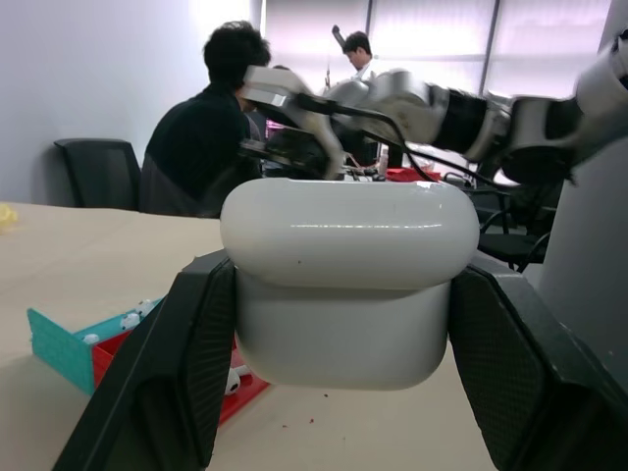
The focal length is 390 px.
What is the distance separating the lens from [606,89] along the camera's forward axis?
1.071 ft

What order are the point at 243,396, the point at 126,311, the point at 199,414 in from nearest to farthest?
the point at 199,414 < the point at 243,396 < the point at 126,311

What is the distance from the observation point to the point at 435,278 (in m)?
0.079

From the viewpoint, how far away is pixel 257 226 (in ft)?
0.253

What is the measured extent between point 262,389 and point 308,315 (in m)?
0.204

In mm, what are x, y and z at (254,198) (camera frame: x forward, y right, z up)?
(81, -12, 8)

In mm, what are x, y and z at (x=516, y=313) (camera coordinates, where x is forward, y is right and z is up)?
(66, 35, -13)

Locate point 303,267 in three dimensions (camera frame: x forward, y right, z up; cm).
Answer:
(7.8, -0.2, -0.6)

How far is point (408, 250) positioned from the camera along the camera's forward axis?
0.076 m

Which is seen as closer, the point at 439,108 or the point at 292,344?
the point at 292,344

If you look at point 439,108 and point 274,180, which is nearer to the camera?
point 274,180

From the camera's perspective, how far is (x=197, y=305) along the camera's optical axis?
7.1 cm

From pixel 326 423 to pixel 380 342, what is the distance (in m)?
0.188

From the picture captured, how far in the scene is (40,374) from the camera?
0.271 metres

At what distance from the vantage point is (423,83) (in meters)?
0.369

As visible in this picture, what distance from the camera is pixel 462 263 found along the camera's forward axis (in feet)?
0.259

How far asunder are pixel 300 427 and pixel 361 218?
0.207m

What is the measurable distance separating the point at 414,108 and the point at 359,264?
0.328m

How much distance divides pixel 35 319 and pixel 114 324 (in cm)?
5.3

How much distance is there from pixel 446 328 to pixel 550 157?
36.2cm

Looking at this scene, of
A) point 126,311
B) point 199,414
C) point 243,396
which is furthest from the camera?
point 126,311

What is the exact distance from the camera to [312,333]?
3.42 inches
